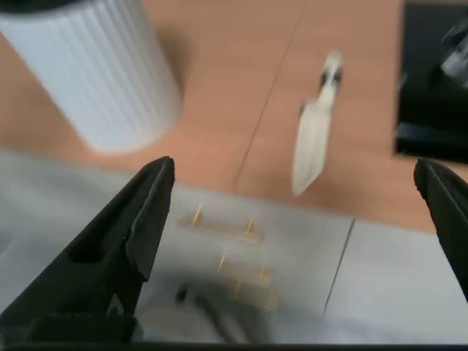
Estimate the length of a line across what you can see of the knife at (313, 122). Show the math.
Real size ≈ 4.4 cm
Edges: (299, 120), (329, 126)
Size in the image = √((329 − 299)² + (126 − 120)²) = 31 px
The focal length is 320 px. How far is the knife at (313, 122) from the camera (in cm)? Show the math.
Distance from the camera = focal length × real size / size in the image = 320 × 4.4 / 31 = 45.4 cm
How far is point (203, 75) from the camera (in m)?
0.538
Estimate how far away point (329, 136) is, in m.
0.454
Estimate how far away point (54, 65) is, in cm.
31.1
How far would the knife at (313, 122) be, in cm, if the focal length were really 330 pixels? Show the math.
Distance from the camera = focal length × real size / size in the image = 330 × 4.4 / 31 = 46.8 cm
